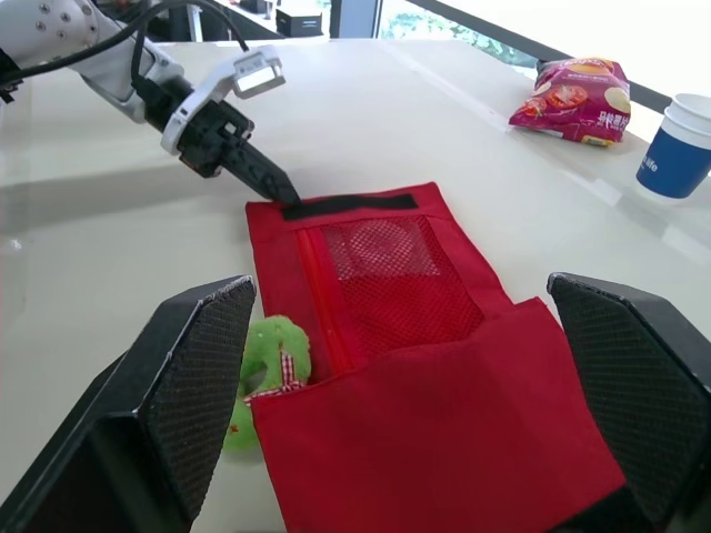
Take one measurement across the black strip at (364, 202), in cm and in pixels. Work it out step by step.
Actual size ~ 12.6 cm
Opposite edges: (281, 211), (414, 198)
Size in pixels = sqrt((414 - 281)**2 + (211 - 198)**2) = 134 px
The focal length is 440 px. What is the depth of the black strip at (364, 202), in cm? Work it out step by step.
Depth = focal length * actual size / size in pixels = 440 * 12.6 / 134 = 41.4 cm
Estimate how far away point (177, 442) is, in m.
0.063
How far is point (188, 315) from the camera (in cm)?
7.1
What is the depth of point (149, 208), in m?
0.364
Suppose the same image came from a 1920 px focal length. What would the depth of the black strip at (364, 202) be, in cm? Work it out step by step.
Depth = focal length * actual size / size in pixels = 1920 * 12.6 / 134 = 180.5 cm
